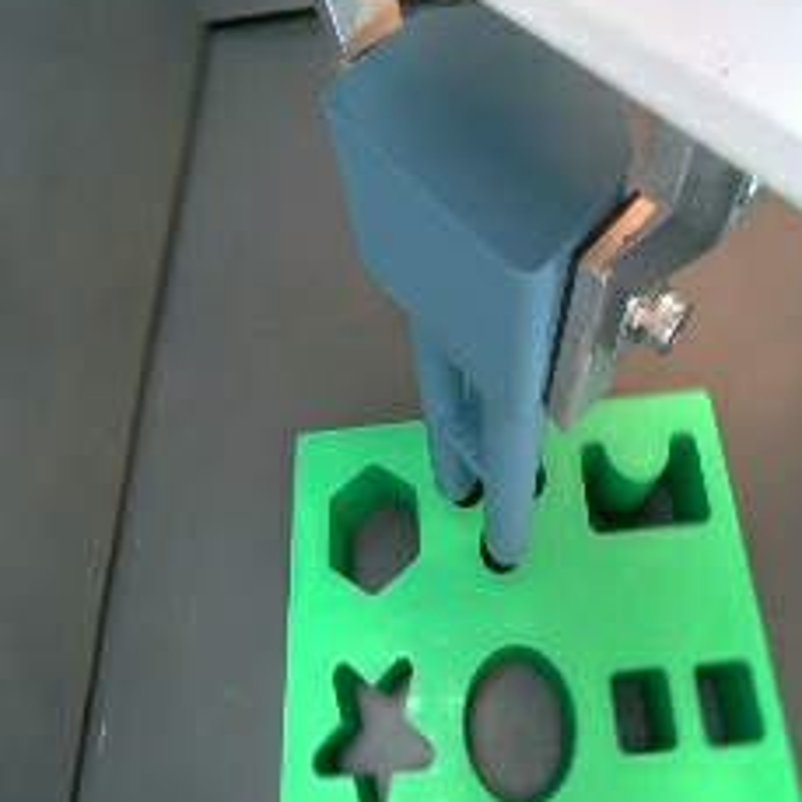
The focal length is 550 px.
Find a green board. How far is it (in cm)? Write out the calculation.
Location: (632, 597)
Opposite edges: (292, 619), (758, 619)
Apparent span = 758 − 292 = 466 px
Real span ≈ 22.7 cm
Depth = focal length × real span ÷ apparent span = 550 × 22.7 ÷ 466 = 26.8 cm
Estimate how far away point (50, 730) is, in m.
0.298
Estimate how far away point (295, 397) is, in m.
0.375
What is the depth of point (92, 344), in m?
0.363
